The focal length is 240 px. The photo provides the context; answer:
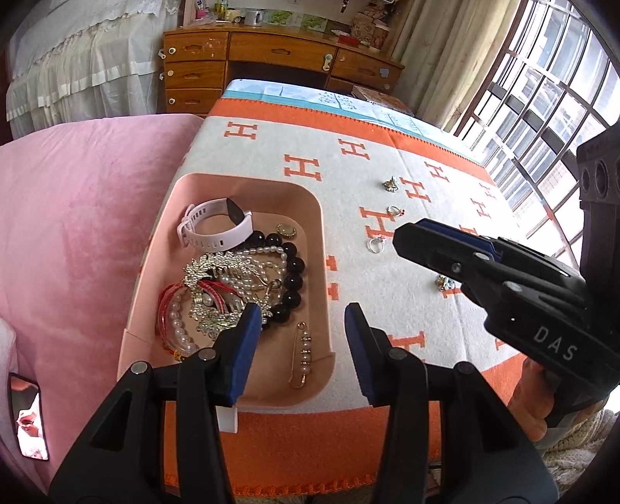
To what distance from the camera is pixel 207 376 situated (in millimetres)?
67

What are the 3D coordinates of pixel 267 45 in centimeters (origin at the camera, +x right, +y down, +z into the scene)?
(-18.5, -93.0, 76.4)

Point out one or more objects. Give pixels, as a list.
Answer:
- window (543, 96)

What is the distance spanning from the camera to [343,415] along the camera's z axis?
155 millimetres

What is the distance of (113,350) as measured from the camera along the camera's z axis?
0.23m

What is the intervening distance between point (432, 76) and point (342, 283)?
1.06 meters

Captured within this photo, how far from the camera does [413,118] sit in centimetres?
52.7

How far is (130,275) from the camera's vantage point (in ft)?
0.95

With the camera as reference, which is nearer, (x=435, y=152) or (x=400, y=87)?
(x=435, y=152)

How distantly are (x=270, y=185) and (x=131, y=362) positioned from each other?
18.0cm

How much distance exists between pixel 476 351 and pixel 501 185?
0.81 meters

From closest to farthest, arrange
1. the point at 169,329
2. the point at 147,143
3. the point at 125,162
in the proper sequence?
1. the point at 169,329
2. the point at 125,162
3. the point at 147,143

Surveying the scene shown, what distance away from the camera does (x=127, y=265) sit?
0.968 ft

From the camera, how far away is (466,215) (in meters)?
0.34

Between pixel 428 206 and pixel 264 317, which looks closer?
pixel 264 317

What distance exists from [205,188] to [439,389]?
0.22 metres

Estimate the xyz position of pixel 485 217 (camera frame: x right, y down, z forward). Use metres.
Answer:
(0.329, -0.061, 0.355)

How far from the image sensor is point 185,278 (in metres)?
0.15
